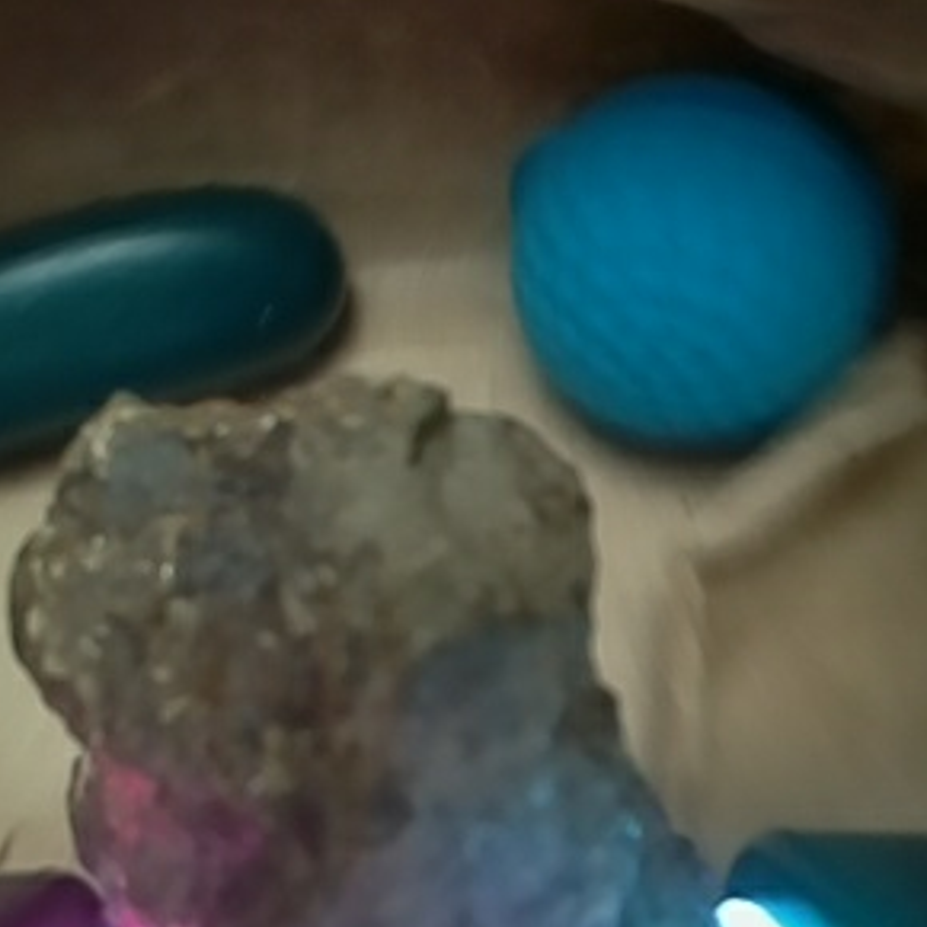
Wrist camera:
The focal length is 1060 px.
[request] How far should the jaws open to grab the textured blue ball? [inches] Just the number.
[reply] 1.5
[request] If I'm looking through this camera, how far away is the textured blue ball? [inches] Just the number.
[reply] 4.1
